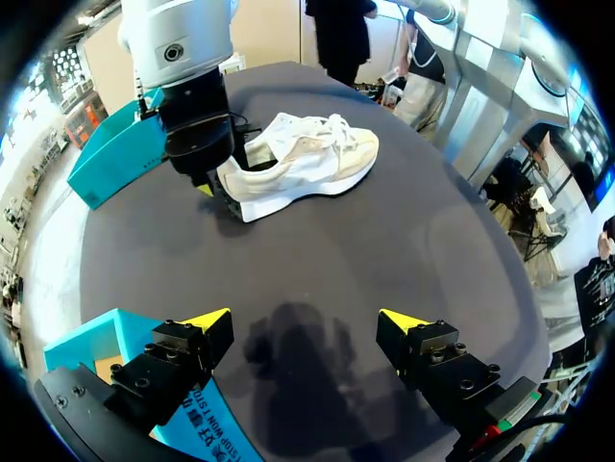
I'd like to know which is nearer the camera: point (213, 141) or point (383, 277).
Point (213, 141)
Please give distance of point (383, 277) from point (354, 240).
0.072 meters
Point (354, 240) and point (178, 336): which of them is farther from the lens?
Point (354, 240)
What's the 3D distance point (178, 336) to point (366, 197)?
0.335 meters
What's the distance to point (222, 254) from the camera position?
0.286 meters
